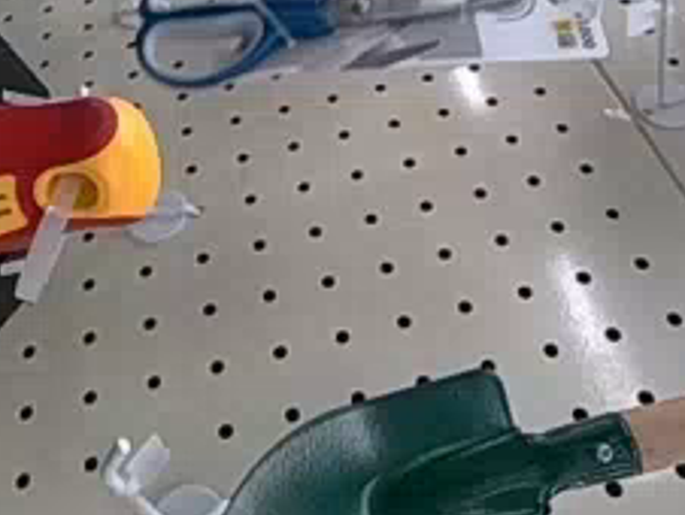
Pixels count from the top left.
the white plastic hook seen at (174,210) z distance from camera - 13.7 inches
